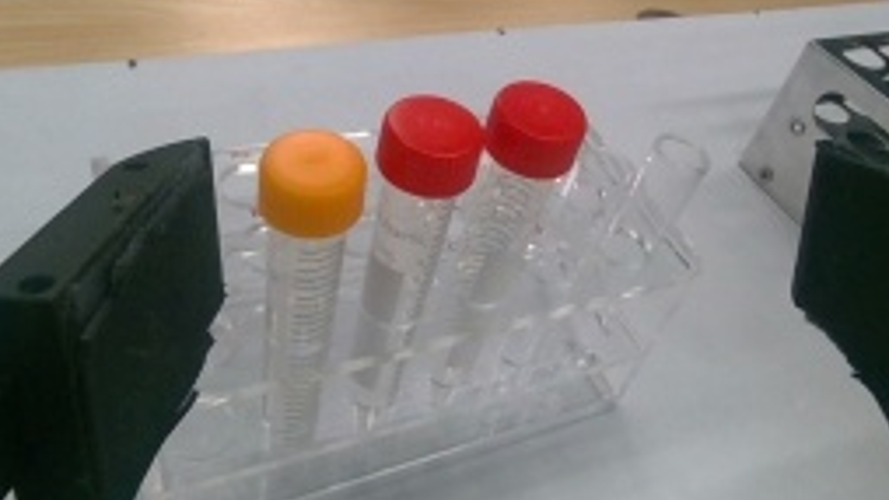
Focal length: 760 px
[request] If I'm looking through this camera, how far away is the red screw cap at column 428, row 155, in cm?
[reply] I'd say 15 cm.
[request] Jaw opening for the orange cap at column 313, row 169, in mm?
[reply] About 20 mm, judging by the image.
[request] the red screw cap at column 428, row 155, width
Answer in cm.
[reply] Roughly 2 cm.
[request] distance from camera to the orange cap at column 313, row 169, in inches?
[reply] Around 6 in.
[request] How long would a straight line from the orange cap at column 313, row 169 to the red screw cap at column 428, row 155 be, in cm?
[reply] Close to 2 cm.
